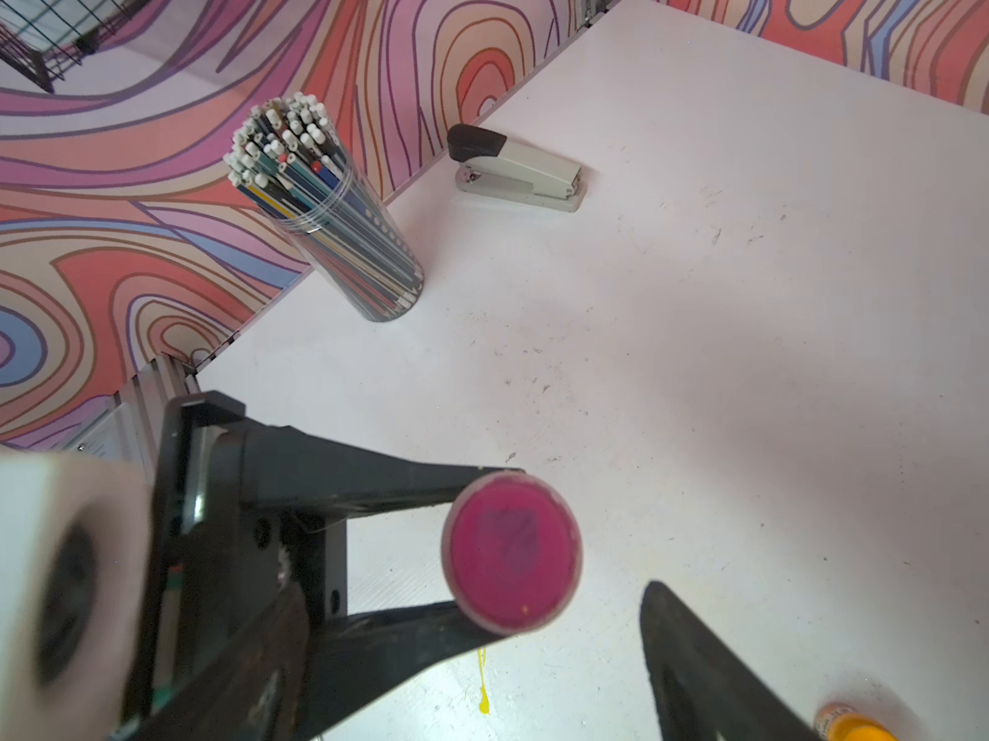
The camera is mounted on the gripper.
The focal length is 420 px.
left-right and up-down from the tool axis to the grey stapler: right: 1.2 in; up: 2.7 in
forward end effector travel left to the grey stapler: 16.0 in
